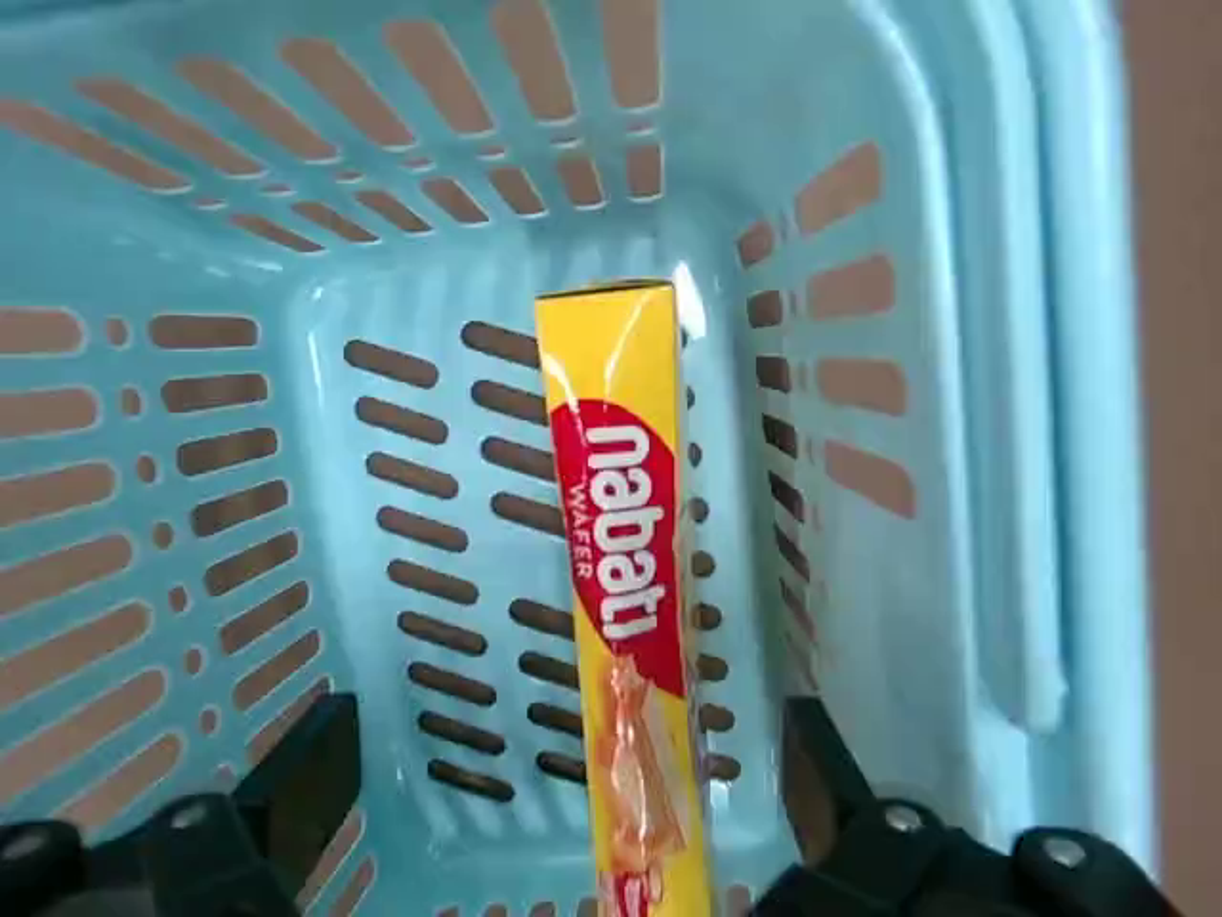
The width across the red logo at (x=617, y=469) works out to 1.1 inches.
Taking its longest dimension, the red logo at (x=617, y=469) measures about 2.8 inches.
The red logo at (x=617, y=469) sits 7.3 inches from the camera.
